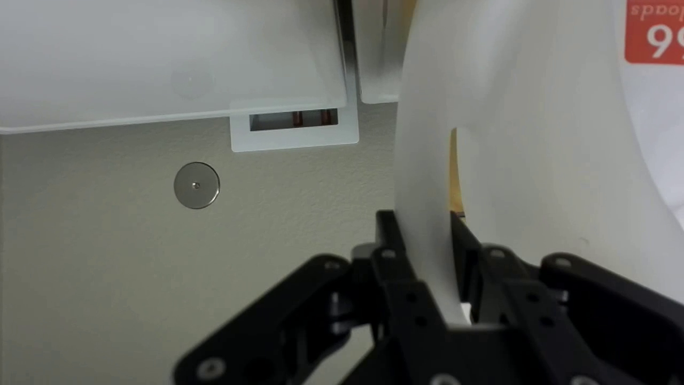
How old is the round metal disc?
Can't tell from the photo.
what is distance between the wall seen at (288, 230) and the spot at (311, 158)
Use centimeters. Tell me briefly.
Somewhere around 15.8 centimetres.
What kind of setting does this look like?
Indoors, by a plain wall.
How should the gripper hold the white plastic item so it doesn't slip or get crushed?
Keep a firm but gentle grip on it and move it slowly.
